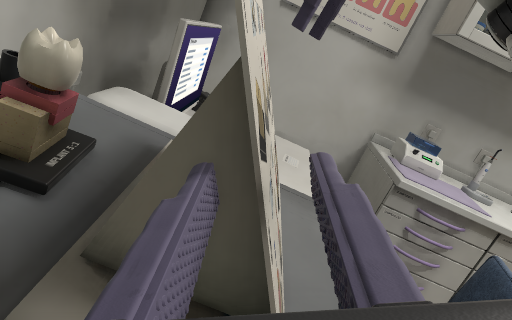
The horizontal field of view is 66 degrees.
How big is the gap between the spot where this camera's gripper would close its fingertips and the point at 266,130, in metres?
0.11

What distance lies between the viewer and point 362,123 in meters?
2.13

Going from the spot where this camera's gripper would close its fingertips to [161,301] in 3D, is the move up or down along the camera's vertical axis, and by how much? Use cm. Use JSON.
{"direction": "down", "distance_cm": 2.8}

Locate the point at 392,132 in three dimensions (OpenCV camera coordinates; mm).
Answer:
(745, -150, 2133)

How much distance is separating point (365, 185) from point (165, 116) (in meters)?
1.34

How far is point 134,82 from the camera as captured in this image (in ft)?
4.80

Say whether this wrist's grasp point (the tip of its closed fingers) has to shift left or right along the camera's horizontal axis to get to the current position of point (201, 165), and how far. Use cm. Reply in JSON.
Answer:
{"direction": "left", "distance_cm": 3.2}

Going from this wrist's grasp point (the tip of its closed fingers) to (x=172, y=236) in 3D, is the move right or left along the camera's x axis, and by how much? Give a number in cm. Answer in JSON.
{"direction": "left", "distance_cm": 3.2}

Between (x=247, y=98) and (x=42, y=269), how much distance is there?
218 mm

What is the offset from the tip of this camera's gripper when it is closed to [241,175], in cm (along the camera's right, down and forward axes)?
(-1.5, 0.1, 8.0)

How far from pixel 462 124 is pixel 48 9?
201.0cm

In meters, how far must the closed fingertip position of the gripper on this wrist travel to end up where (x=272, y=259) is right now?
0.06

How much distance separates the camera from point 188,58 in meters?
1.12

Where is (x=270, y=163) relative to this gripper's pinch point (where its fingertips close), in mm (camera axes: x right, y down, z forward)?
(9, -7, 128)

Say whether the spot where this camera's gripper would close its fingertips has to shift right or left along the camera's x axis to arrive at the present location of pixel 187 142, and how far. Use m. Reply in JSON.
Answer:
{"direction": "left", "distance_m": 0.053}

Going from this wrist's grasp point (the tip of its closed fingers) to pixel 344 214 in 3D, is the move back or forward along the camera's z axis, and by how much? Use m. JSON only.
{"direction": "back", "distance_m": 0.074}

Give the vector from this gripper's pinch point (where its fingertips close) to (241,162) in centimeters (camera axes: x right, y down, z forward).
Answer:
(-1.4, -0.8, 7.7)

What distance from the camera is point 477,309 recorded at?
0.07 metres

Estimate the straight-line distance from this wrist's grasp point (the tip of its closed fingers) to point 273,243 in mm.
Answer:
75

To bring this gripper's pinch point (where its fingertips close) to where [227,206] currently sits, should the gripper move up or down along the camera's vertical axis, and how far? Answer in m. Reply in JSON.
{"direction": "down", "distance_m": 0.025}
